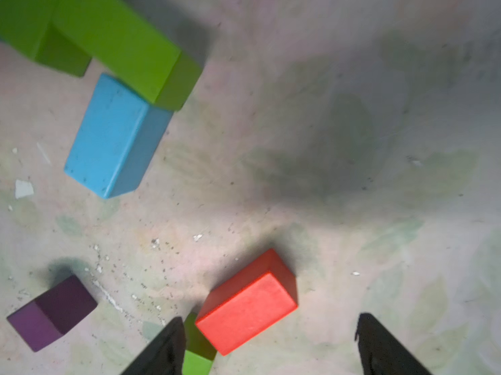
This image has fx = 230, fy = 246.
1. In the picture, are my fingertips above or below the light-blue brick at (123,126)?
below
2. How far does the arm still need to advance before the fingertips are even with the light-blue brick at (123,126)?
6.3 centimeters
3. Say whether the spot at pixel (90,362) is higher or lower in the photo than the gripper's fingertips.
lower
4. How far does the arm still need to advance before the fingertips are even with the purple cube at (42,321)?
3.4 centimeters
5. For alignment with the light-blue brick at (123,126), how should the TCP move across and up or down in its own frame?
left: 7.9 centimeters, up: 6.2 centimeters
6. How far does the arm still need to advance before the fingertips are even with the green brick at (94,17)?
7.3 centimeters
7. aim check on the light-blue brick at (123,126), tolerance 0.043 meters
nope
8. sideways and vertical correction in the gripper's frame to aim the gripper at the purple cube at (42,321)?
left: 14.7 centimeters, down: 4.9 centimeters
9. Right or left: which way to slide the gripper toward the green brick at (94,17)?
left
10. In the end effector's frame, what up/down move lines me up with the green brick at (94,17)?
up: 11.0 centimeters
